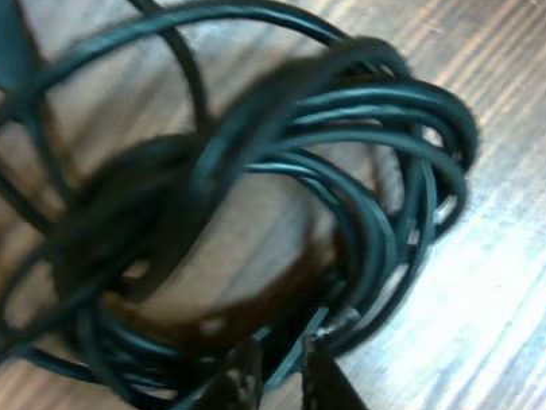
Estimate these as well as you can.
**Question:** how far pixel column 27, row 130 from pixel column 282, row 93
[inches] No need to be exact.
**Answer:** 3 in.

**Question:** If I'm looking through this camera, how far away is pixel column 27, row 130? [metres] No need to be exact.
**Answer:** 0.13 m.

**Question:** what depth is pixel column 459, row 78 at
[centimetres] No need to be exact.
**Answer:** 14 cm.

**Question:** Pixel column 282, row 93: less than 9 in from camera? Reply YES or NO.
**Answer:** YES.

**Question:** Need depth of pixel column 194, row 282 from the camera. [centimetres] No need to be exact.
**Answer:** 15 cm.

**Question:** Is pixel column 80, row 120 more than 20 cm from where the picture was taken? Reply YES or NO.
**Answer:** NO.

